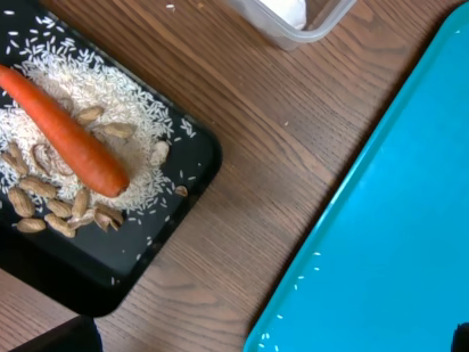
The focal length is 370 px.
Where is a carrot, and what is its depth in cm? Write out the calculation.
Position in the image: (99, 171)
Edges: (0, 65), (120, 193)
Apparent span = √((120 - 0)² + (193 - 65)²) = 175 px
Physical span ≈ 13.3 cm
Distance from the camera = focal length · physical span / apparent span = 370 · 13.3 / 175 = 28.1 cm
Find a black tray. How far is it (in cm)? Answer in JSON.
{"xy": [84, 269], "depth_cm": 32.8}
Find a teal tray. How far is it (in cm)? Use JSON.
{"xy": [438, 250], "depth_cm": 35.3}
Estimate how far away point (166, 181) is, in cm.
31.7
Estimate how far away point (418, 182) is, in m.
0.338
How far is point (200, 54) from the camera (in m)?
0.301
